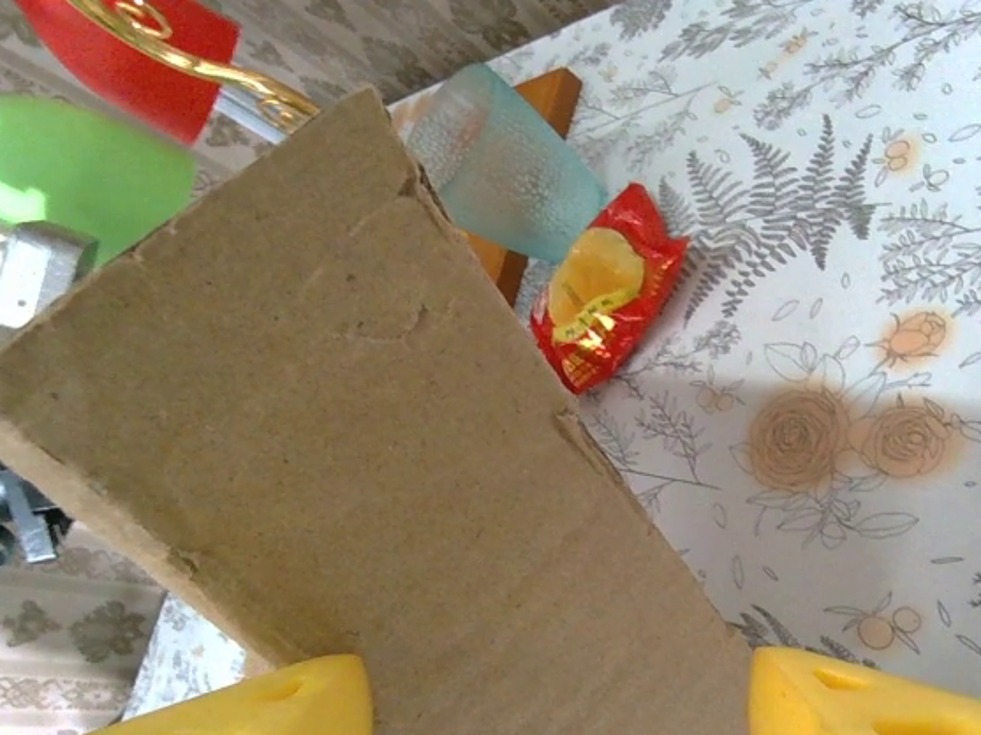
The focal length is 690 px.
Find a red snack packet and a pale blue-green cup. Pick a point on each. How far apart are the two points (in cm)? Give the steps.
Red snack packet: at (617, 277), depth ~ 34.5 cm
Pale blue-green cup: at (511, 184), depth ~ 33.9 cm
Gap in the image plane ~ 6.9 cm
Depth gap = 34.5 - 33.9 = 0.6 cm
Distance = sqrt(gap in the image plane**2 + depth gap**2) = sqrt(6.9**2 + 0.6**2) = 6.9 cm
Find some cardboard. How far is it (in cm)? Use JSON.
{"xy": [295, 404], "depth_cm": 8.0}
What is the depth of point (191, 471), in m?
0.077
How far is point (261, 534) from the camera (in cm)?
8.2
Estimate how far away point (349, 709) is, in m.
0.086
